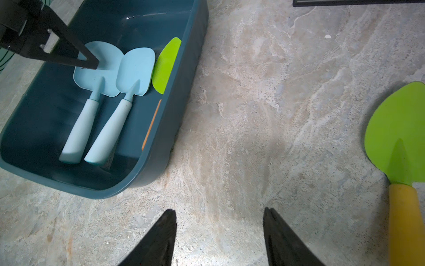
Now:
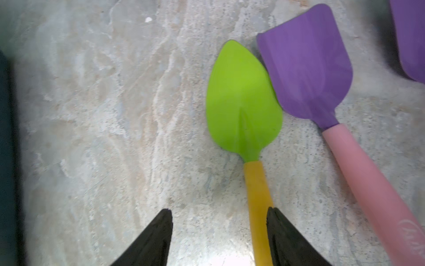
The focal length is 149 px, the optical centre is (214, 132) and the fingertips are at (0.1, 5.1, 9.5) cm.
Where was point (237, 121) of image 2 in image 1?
[392, 148]
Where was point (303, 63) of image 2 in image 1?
out of view
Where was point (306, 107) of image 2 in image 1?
out of view
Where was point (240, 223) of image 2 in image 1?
[365, 230]
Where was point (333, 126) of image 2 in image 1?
out of view
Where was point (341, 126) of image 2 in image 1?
out of view
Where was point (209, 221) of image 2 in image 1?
[333, 211]
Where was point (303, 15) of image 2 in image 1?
out of view
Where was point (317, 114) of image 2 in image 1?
out of view
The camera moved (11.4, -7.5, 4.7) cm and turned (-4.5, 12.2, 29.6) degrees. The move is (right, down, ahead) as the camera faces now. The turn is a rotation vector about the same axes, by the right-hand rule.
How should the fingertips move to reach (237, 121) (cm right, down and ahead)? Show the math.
In image 1: (392, 148)
Lens distortion: small
Corrected for the turn = (392, 148) rotated by (4.5, -12.2, -29.6) degrees = (318, 67)
Disparity in x = 318 − 237 = 81 px
Pixels from centre = 318 − 214 = 104 px
Depth = (focal length × move right − pixels from centre × move ahead) ÷ disparity = (149 × 11.4 − 104 × 4.7) ÷ 81 = (1698.6 − 488.8) ÷ 81 = 1209.8 ÷ 81 = 14.9 cm
Right of the camera = (x − centre x) × depth ÷ focal length = (237 − 214) × 14.9 ÷ 149 = 2.3 cm
Down from the camera = (y − centre y) × depth ÷ focal length = (121 − 132) × 14.9 ÷ 149 = -1.1 cm
Offset = (right, down, depth) − fingertips = (2.3, -1.1, 14.9) − (0.1, 5.1, 9.5) = (2.2, -6.2, 5.4) cm
Between the fingers? no
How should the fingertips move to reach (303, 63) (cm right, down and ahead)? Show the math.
In image 1: out of view, so can't triangulate
Depth by eye ≈ 13.6 cm
Right of the camera ≈ 8.1 cm
Down from the camera ≈ -5.8 cm
Offset = (right, down, depth) − fingertips = (8.1, -5.8, 13.6) − (0.1, 5.1, 9.5) = (8.0, -10.9, 4.1) cm
Between the fingers? no
